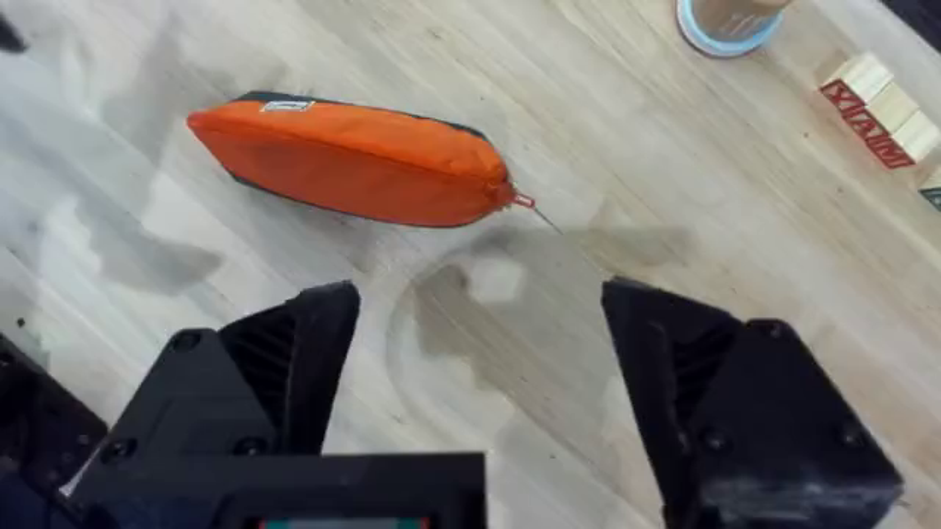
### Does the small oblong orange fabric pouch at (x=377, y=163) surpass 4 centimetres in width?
Yes

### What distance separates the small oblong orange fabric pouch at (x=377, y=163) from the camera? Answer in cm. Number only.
36.7

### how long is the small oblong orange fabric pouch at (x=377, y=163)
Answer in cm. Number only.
23.2

